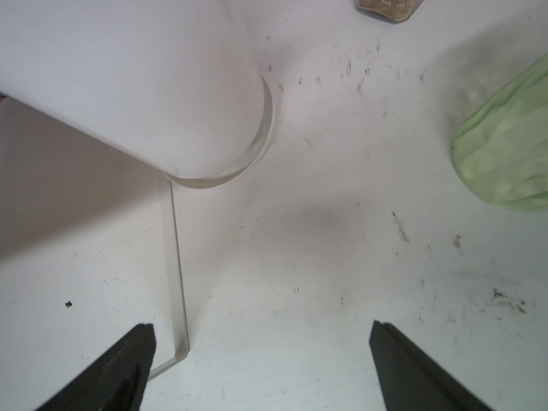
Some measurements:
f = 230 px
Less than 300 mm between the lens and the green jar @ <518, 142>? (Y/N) Y
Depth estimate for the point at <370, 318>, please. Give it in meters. 0.160 m
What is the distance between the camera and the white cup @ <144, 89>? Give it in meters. 0.088 m
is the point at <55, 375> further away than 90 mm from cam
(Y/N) Y
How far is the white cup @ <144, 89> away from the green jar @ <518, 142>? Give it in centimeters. 17.8 cm
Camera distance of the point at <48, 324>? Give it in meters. 0.218 m
